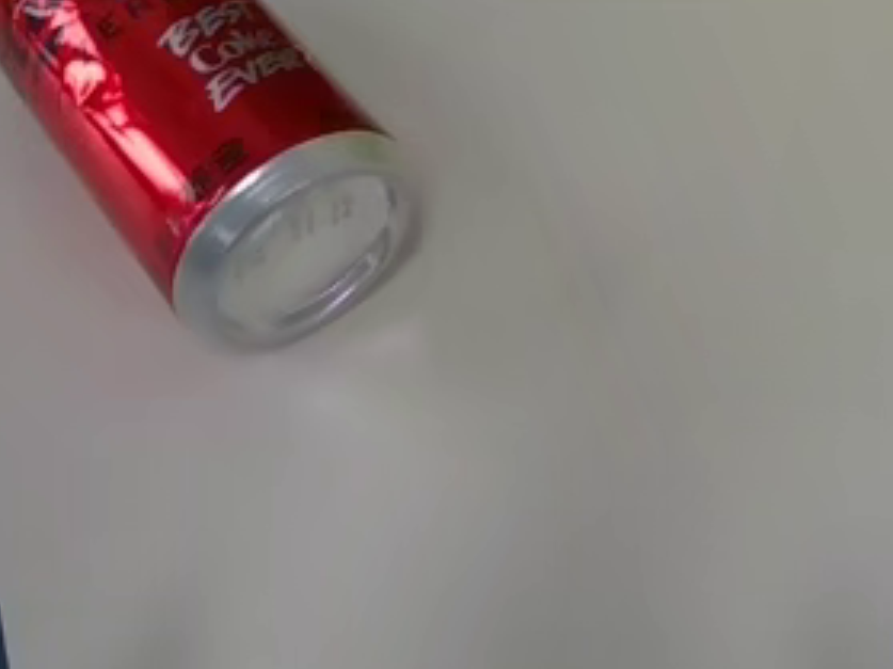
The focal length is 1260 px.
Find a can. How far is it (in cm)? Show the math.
Position in the image: (180, 100)
Edges: (74, 167), (277, 22)
Size in the image = √((277 - 74)² + (167 - 22)²) = 249 px
Physical size ≈ 4.7 cm
Distance = focal length · physical size / size in the image = 1260 · 4.7 / 249 = 23.8 cm
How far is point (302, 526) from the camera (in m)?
0.23
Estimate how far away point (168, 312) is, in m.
0.26
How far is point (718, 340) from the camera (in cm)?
25.7
